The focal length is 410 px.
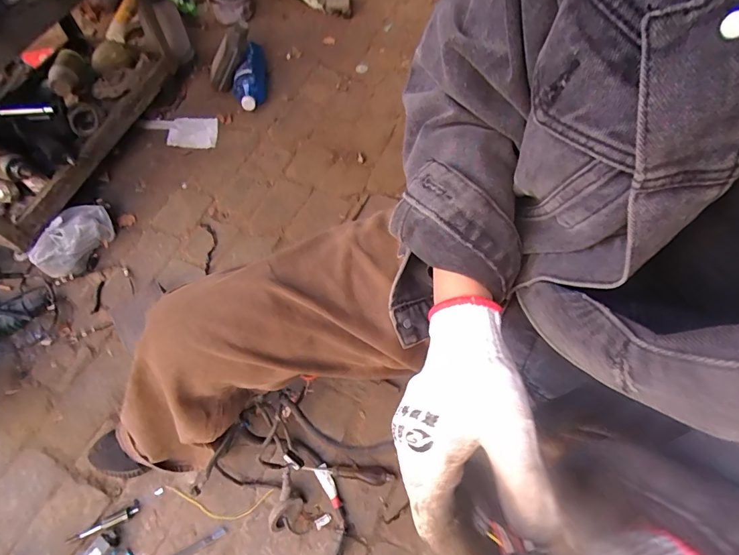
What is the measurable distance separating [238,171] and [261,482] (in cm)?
85.5

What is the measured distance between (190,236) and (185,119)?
36.2 cm

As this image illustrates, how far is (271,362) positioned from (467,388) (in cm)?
25.4

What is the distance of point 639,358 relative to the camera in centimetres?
18.0

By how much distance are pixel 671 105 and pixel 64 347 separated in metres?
1.077

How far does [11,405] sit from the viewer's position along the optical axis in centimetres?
81.0

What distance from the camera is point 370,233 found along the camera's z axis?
50.0 cm

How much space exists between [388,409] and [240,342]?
0.511 meters

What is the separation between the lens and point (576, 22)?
0.193 m

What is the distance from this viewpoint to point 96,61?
0.994 meters

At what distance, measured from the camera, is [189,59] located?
1.274 meters

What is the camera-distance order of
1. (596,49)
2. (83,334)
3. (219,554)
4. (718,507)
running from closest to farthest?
(596,49) → (718,507) → (219,554) → (83,334)

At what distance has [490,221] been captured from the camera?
11.92 inches

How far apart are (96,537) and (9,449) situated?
256mm

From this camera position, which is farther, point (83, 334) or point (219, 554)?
point (83, 334)

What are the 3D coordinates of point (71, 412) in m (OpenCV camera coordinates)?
(-0.590, 0.267, 0.797)

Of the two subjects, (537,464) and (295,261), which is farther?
(295,261)

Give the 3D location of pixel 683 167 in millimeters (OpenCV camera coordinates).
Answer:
(138, -49, 182)

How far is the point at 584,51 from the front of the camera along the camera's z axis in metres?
0.193

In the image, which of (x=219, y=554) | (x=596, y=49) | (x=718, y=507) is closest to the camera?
(x=596, y=49)

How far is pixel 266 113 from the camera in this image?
1216 mm

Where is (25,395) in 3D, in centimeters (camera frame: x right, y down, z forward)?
(-70.6, 24.2, 82.4)

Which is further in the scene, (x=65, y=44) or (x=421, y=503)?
(x=65, y=44)
